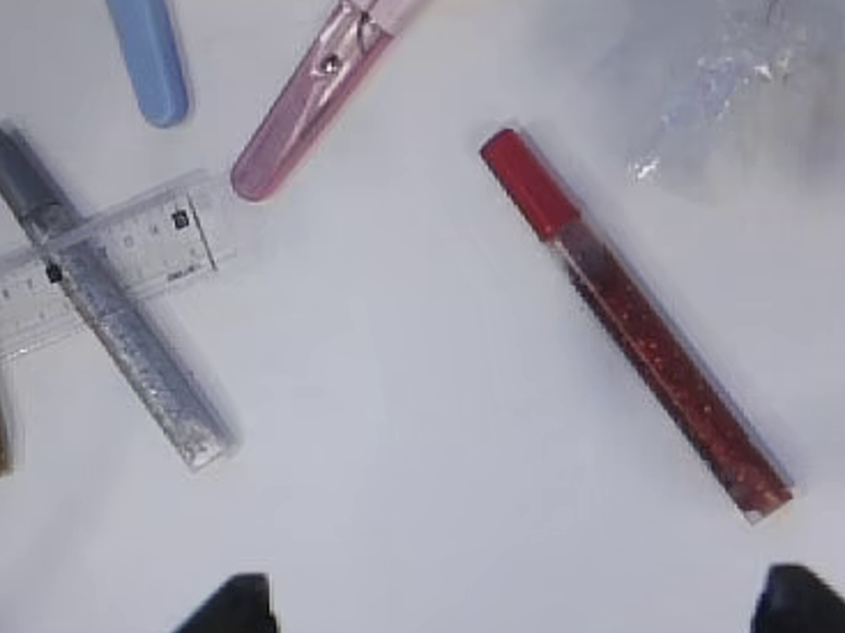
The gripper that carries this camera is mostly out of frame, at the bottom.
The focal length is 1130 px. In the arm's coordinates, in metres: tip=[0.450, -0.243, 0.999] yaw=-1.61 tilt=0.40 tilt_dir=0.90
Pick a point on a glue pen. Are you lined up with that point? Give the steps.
Glue pen: at (632, 323)
Where the gripper would land: (735, 315)
Error right in the image ~ -0.028 m
Error up in the image ~ -0.002 m
Image right, in the arm's axes = (cos(yaw), sin(yaw)) = (cos(-1.61), sin(-1.61)) = (-0.039, -0.999)
Image up, in the arm's axes = (-sin(yaw), cos(yaw)) = (0.999, -0.039)
Move = error right * image right + error up * image up = -0.028 * (-0.039, -0.999) + (-0.002) * (0.999, -0.039) = (-0.001, 0.028) m
New position = tip + move = (0.450, -0.243) + (-0.001, 0.028) = (0.449, -0.215) m
Length of the move = sqrt((-0.001)**2 + 0.028**2) = 0.028 m
Lined up (within 0.02 m)? 0.028 >= 0.02, so no
